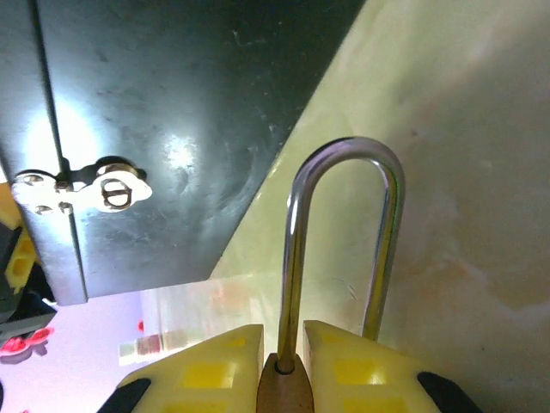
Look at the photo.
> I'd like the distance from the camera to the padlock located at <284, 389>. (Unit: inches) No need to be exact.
3
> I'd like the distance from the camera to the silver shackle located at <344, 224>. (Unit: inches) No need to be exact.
4
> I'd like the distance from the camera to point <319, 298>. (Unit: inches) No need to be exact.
4
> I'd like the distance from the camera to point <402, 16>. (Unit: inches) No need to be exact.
3
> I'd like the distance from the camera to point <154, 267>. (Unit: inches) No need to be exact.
7
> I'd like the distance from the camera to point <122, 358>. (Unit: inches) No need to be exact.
16
